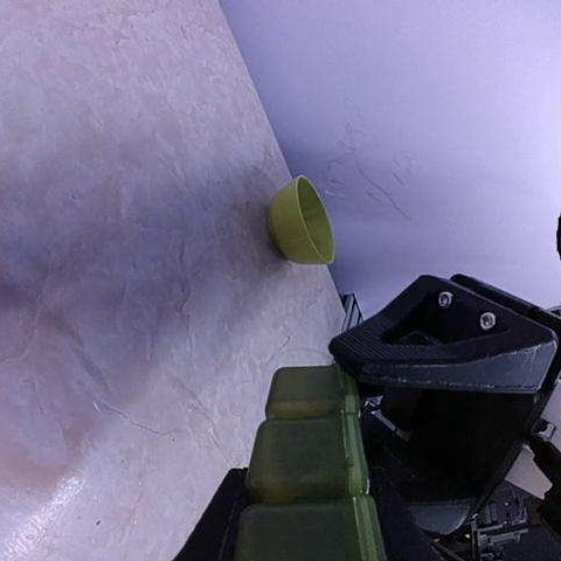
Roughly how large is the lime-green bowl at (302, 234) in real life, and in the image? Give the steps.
True span ≈ 9.4 cm
Opposite edges: (286, 186), (311, 263)
Span in pixels = √((311 - 286)² + (263 - 186)²) = 81 px
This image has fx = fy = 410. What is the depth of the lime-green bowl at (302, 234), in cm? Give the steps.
Depth = focal length · true span / span in pixels = 410 · 9.4 / 81 = 47.6 cm
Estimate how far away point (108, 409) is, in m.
0.203
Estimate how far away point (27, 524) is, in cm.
13.3
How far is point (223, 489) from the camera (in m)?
0.081
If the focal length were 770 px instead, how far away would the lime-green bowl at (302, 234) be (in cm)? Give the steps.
Depth = focal length · true span / span in pixels = 770 · 9.4 / 81 = 89.4 cm
